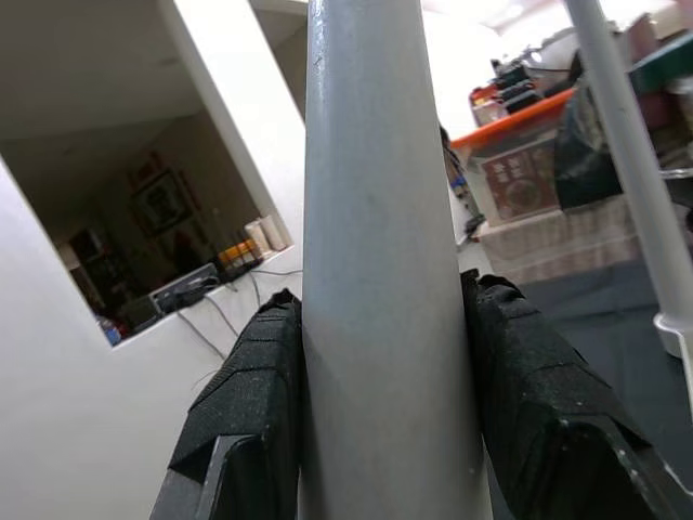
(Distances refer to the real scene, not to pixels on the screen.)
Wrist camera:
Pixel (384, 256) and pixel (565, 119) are 114 cm apart.
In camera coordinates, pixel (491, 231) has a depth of 121 cm.
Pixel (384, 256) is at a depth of 8 cm.
